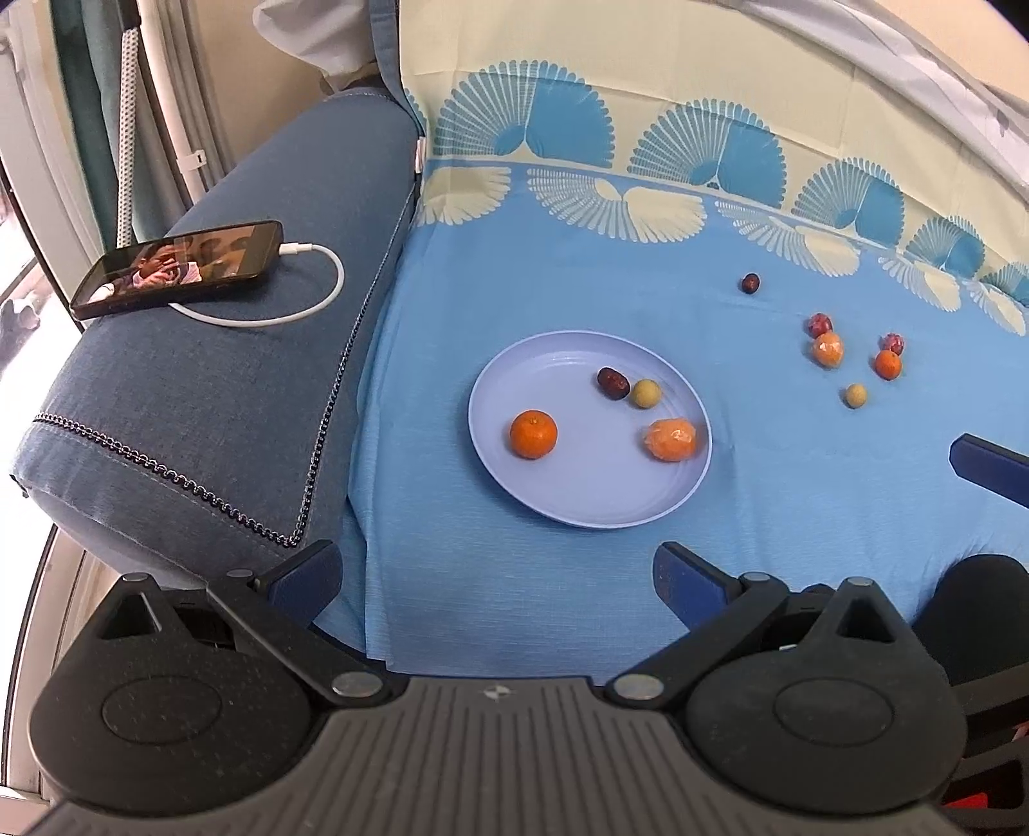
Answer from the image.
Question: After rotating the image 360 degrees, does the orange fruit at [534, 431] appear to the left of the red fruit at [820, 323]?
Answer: yes

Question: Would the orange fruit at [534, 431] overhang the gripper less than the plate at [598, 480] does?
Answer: yes

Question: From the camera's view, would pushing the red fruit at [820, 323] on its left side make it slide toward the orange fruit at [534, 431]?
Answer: no

